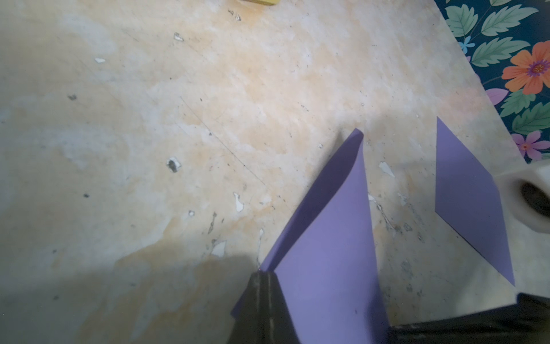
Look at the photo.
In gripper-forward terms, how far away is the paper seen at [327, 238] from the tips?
2.1 centimetres
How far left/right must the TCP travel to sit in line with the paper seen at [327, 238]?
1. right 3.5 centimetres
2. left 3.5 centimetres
1. right 3.5 centimetres
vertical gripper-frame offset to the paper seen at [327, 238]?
up 0.5 centimetres
